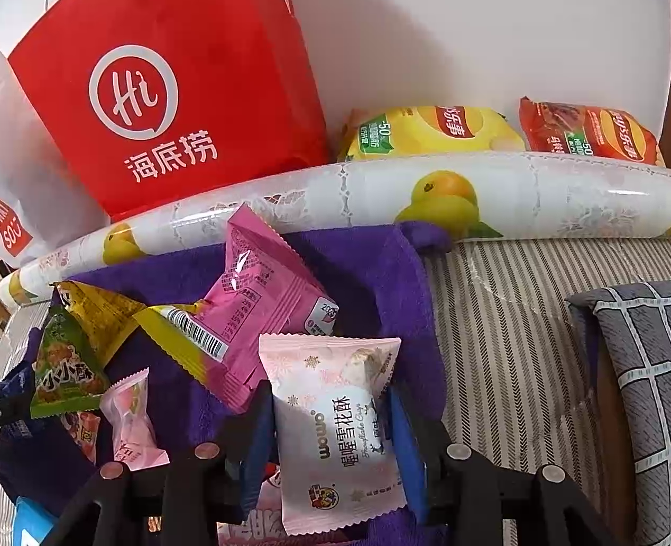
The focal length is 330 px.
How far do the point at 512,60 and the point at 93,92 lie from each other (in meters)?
0.379

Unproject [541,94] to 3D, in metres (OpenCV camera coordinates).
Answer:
(0.223, -0.202, 0.265)

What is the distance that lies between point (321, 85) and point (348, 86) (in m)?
0.027

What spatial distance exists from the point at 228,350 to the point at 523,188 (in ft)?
0.634

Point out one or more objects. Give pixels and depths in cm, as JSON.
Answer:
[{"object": "pale-pink snowflake-printed packet", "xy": [337, 433], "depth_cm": 9.6}]

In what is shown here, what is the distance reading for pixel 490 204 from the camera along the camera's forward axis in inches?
7.19

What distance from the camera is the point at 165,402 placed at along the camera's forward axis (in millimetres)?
181

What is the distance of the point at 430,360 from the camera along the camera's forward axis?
0.140 metres

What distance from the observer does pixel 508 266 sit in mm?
207

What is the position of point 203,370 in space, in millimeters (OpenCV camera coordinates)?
(-62, 44, 138)

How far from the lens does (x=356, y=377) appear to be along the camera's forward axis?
10.2cm

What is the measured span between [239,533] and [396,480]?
60 mm

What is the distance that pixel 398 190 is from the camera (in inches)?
7.41

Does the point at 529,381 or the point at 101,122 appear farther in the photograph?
the point at 101,122

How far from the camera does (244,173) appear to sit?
240mm

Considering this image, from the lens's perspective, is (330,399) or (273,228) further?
(273,228)

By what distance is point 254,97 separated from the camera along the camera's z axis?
0.194 m

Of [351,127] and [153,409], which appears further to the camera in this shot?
[351,127]
